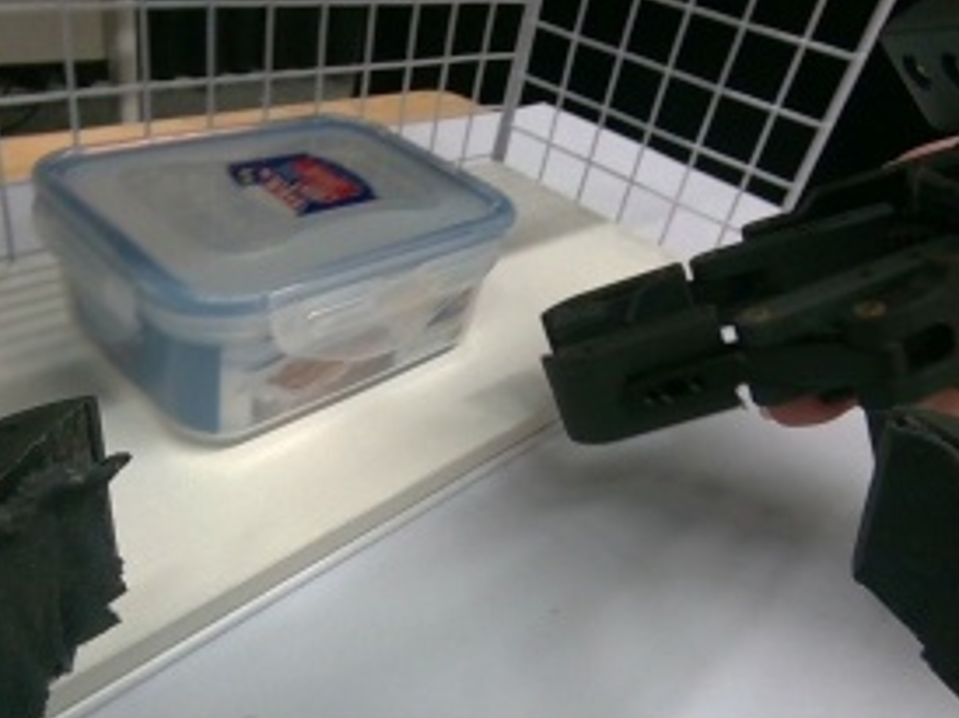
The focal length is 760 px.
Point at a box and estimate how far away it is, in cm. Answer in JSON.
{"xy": [274, 250], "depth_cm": 19.0}
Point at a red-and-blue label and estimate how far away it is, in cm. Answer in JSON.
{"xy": [316, 187], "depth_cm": 22.1}
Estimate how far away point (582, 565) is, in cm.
21.3
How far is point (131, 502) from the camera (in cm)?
18.4
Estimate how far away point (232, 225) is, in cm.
19.5
